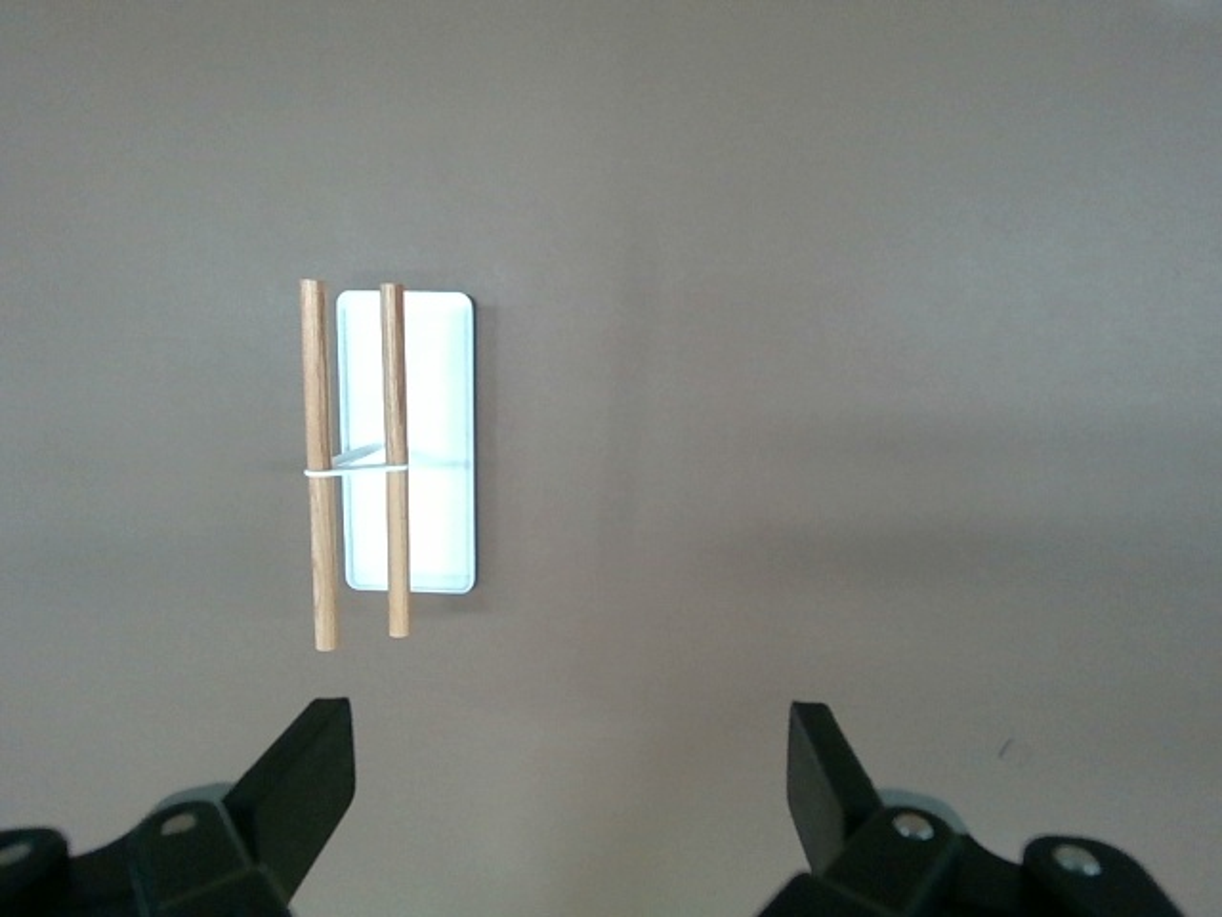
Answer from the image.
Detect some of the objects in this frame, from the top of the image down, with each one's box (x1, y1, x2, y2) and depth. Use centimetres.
1. wooden stick: [300, 279, 338, 651]; 44.8 cm
2. wooden stick: [380, 283, 411, 638]; 49.7 cm
3. white rectangular tray: [336, 290, 475, 594]; 57.9 cm

